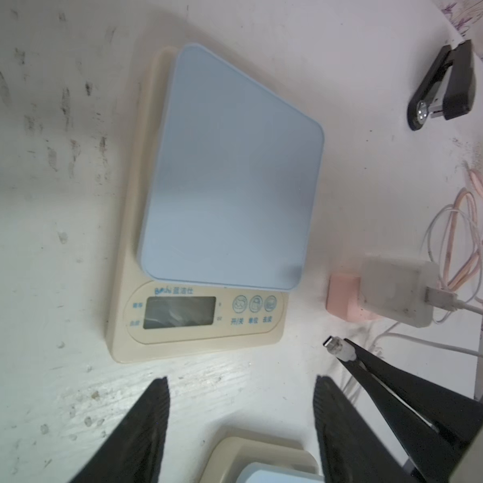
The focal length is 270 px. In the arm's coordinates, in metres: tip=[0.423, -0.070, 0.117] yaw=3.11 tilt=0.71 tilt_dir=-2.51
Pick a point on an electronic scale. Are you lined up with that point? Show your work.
Electronic scale: at (172, 316)
Going straight down, the gripper lands at: (165, 318)
Offset right in the picture ≈ 0.005 m
Offset up in the picture ≈ 0.000 m
Picture right, in the arm's axes = (cos(yaw), sin(yaw)) = (cos(3.11), sin(3.11)) = (-1.000, 0.032)
Picture up, in the arm's axes = (-sin(yaw), cos(yaw)) = (-0.032, -1.000)
Move = offset right × picture right + offset up × picture up = 0.005 × (-1.000, 0.032) + 0.000 × (-0.032, -1.000) = (-0.005, 0.000) m
Goal = tip + move = (0.423, -0.070) + (-0.005, 0.000) = (0.418, -0.070) m
Distance to move = √((-0.005)² + 0.000²) = 0.005 m
Lined up (within 0.02 m)? 0.005 < 0.02, so yes
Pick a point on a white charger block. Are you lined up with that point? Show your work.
White charger block: at (398, 279)
Going straight down, the gripper lands at: (165, 318)
Offset right in the picture ≈ 0.196 m
Offset up in the picture ≈ 0.007 m
Picture right, in the arm's axes = (cos(yaw), sin(yaw)) = (cos(3.11), sin(3.11)) = (-1.000, 0.032)
Picture up, in the arm's axes = (-sin(yaw), cos(yaw)) = (-0.032, -1.000)
Move = offset right × picture right + offset up × picture up = 0.196 × (-1.000, 0.032) + 0.007 × (-0.032, -1.000) = (-0.196, -0.001) m
Goal = tip + move = (0.423, -0.070) + (-0.196, -0.001) = (0.227, -0.071) m
Distance to move = √((-0.196)² + (-0.001)²) = 0.196 m
Lined up (within 0.02 m)? 0.196 ≥ 0.02, so no
